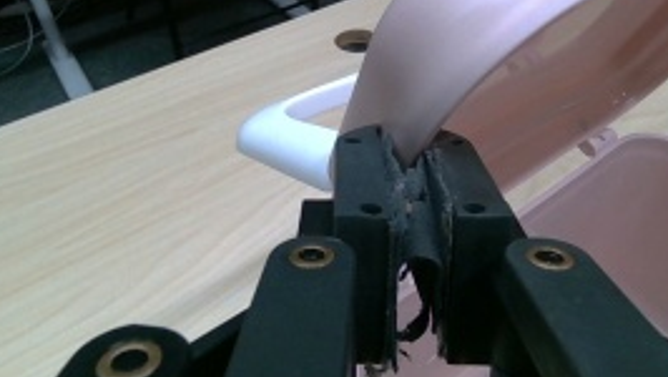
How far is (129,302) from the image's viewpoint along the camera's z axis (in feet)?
1.221

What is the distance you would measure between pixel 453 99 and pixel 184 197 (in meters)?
0.371

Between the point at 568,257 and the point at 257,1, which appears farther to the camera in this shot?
the point at 257,1

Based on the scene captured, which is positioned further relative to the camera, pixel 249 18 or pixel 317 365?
pixel 249 18

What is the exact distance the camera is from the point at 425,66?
3.79 inches

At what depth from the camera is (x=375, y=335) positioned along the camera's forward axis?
8.2cm

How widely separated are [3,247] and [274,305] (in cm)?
41.6

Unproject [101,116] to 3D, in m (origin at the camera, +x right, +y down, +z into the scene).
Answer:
(-0.216, -0.067, 0.513)

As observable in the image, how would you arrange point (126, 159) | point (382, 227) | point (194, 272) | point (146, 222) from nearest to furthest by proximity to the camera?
point (382, 227) → point (194, 272) → point (146, 222) → point (126, 159)

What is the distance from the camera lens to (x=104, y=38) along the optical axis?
1.816 meters

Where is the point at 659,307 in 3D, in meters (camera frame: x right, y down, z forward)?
(0.201, 0.074, 0.334)

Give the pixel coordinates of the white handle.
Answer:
(280,126)

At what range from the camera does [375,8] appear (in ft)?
2.106

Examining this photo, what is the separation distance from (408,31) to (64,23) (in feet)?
6.856

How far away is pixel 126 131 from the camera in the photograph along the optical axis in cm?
49.6

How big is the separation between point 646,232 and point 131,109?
43.9 cm

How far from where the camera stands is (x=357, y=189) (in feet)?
0.285

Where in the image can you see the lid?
[573, 8]

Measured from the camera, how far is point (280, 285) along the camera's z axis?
0.224ft
